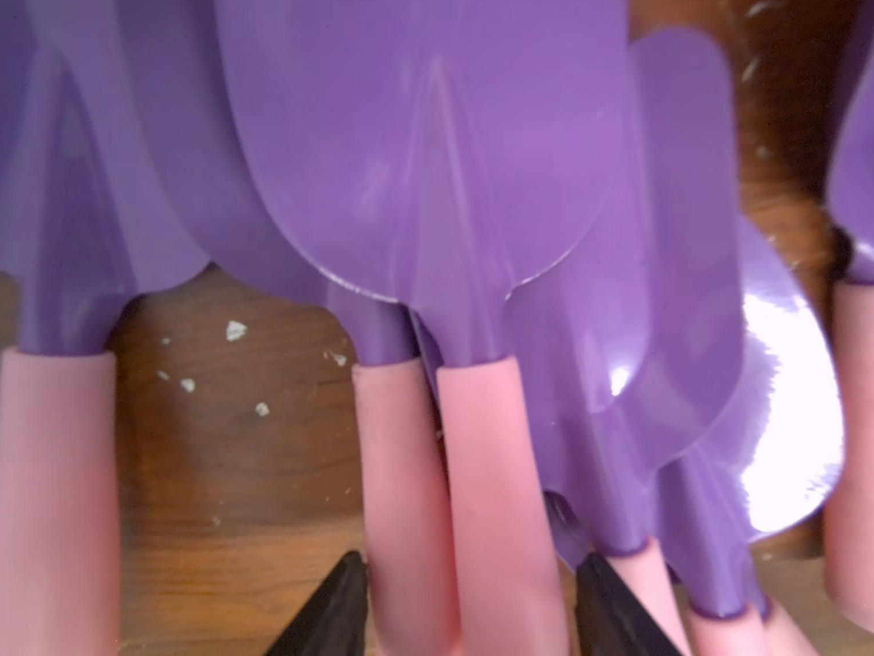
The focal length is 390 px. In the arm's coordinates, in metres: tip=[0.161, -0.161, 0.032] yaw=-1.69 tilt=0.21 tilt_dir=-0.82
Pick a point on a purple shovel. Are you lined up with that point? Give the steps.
Purple shovel: pixel (36, 178)
Going straight down, the gripper lands at: (458, 490)
Offset right in the image ≈ -0.085 m
Offset up in the image ≈ 0.080 m
Image right, in the arm's axes = (cos(yaw), sin(yaw)) = (cos(-1.69), sin(-1.69)) = (-0.119, -0.993)
Image up, in the arm's axes = (-sin(yaw), cos(yaw)) = (0.993, -0.119)
Move = offset right * image right + offset up * image up = -0.085 * (-0.119, -0.993) + 0.080 * (0.993, -0.119) = (0.090, 0.075) m
Goal = tip + move = (0.161, -0.161) + (0.090, 0.075) = (0.251, -0.086) m
Distance to move = sqrt(0.090^2 + 0.075^2) = 0.117 m
Lined up (within 0.02 m)? 0.117 >= 0.02, so no
